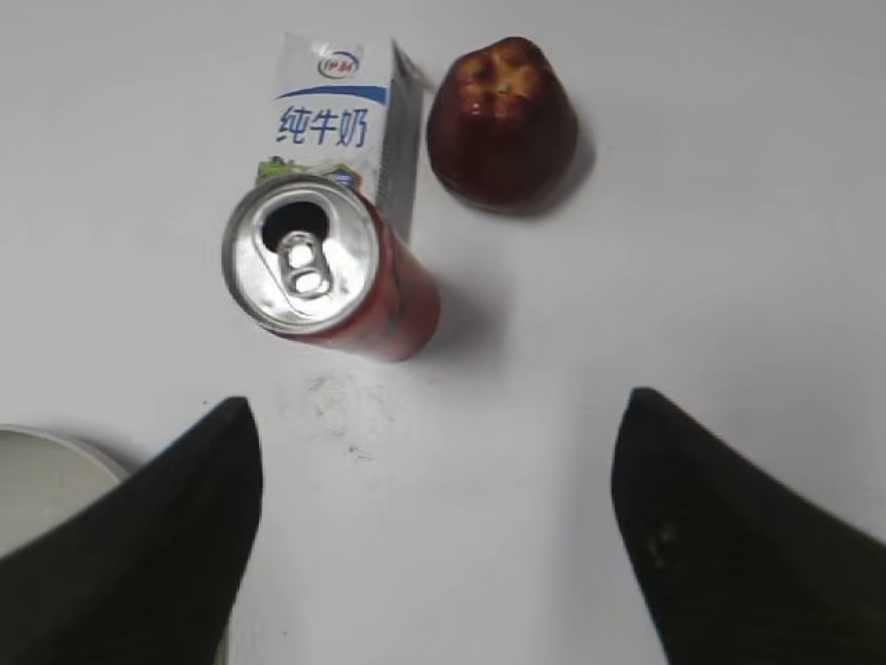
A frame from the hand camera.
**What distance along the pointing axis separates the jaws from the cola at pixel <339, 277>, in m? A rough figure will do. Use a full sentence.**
For the fingertips to be even with the cola at pixel <339, 277>, the arm must advance 0.10 meters.

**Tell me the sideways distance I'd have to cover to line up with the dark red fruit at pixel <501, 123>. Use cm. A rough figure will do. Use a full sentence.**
The side offset from the fingertips to the dark red fruit at pixel <501, 123> works out to 3 centimeters right.

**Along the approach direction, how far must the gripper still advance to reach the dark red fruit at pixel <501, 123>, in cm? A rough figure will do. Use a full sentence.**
The forward distance from the fingertips along the gripper's axis to the dark red fruit at pixel <501, 123> is 19 centimeters.

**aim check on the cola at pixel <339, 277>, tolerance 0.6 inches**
No

